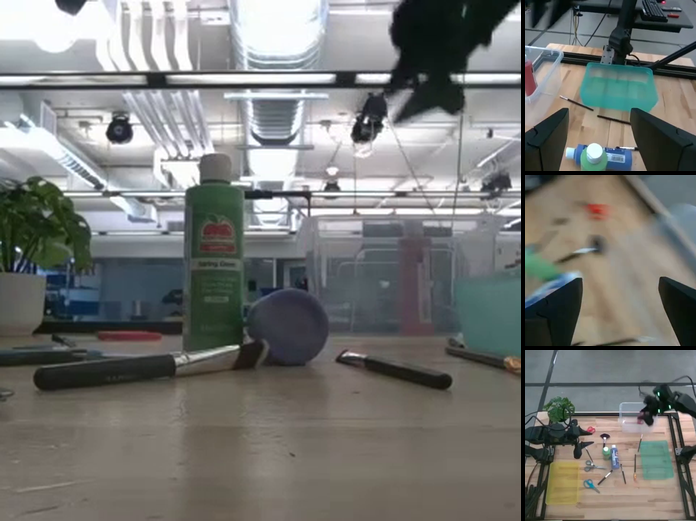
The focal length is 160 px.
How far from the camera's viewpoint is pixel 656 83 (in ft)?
2.235

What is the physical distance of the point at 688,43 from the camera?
2932 mm

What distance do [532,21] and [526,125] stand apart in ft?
1.008

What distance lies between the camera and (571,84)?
61.8 cm

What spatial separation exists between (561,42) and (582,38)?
375mm

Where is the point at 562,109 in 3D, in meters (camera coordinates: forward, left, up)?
(0.099, 0.032, -0.016)

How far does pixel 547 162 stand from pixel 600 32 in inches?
125.49

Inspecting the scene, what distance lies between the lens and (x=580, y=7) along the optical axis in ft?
3.481

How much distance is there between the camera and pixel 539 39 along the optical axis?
2691mm

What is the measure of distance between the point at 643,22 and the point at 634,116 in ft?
3.480

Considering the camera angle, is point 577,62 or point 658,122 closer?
point 658,122

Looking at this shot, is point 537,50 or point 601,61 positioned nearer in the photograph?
point 537,50

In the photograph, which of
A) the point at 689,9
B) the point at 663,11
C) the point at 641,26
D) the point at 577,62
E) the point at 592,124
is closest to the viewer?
the point at 592,124

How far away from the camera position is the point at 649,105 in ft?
1.721

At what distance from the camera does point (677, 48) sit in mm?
2761

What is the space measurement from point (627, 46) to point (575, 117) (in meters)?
0.357

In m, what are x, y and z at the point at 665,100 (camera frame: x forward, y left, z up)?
(0.606, -0.199, -0.057)

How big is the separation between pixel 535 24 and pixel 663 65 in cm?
52.7

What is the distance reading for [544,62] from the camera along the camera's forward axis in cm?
57.5

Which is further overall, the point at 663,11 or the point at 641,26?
the point at 663,11

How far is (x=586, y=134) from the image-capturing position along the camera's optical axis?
1.509 ft

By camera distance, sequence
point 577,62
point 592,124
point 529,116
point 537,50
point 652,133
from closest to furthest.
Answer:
point 652,133 < point 529,116 < point 592,124 < point 537,50 < point 577,62

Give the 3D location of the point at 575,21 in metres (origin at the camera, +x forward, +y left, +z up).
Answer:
(1.235, 0.281, 0.514)
